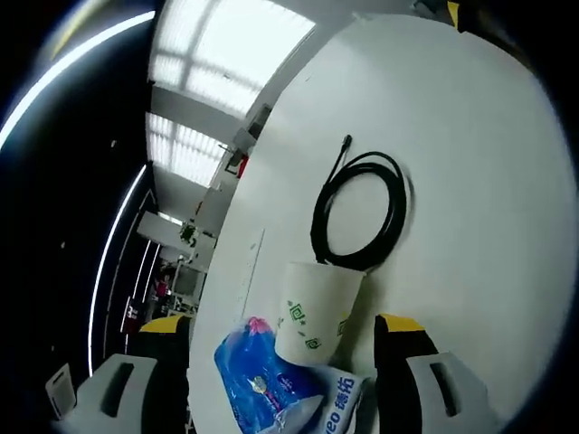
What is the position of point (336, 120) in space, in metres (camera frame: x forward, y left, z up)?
(0.322, -0.102, 0.214)

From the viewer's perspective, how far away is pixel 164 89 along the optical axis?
1.865 meters

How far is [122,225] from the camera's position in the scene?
11.951ft

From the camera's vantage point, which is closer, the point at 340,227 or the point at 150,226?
the point at 340,227

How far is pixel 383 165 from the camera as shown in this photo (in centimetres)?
18.0

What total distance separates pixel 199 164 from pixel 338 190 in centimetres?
421.4

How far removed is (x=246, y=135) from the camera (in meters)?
1.973

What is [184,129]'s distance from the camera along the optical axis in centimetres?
278.8

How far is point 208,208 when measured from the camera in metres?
2.142

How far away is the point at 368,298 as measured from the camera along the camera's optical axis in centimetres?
14.9

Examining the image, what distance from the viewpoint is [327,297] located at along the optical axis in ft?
0.414

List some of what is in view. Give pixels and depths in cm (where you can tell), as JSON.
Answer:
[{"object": "coiled black cable", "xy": [362, 212]}, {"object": "blue plastic packet", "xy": [267, 384], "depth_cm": 13.1}]

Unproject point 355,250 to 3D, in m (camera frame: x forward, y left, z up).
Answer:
(0.185, -0.071, -0.021)

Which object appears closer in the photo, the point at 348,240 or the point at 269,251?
the point at 348,240

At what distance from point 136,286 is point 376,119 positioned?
6394mm

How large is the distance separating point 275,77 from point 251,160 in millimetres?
1535

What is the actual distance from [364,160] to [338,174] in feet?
0.130
